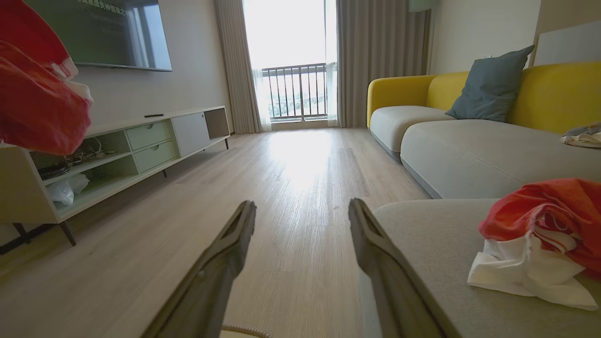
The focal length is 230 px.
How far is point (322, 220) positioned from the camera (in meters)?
1.110

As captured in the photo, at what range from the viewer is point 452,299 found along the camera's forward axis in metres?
0.279

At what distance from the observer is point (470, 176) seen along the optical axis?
0.825 metres

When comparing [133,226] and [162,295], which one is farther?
[133,226]

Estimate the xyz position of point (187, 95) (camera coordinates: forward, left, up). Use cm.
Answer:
(249.2, 120.7, 78.7)

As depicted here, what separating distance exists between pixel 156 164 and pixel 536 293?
183.0 cm

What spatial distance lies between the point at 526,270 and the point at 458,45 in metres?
2.798

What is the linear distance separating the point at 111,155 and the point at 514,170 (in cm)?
184.0

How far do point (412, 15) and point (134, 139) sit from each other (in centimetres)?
334.1

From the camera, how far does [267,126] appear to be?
3.618 metres

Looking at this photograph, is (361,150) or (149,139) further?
(361,150)

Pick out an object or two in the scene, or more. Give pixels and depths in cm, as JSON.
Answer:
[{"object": "yellow-backed sofa", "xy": [470, 141], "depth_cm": 94.6}, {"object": "low TV cabinet", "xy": [141, 145], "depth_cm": 145.5}]

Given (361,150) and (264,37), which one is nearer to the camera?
(361,150)

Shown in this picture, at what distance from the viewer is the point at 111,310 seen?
0.718 metres

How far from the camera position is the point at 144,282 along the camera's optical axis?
2.708ft

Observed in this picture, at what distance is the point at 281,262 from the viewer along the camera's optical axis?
0.869 m

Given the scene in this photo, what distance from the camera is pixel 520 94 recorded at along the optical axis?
1.208 m

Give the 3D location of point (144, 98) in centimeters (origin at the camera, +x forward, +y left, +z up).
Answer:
(193.0, 130.5, 58.6)
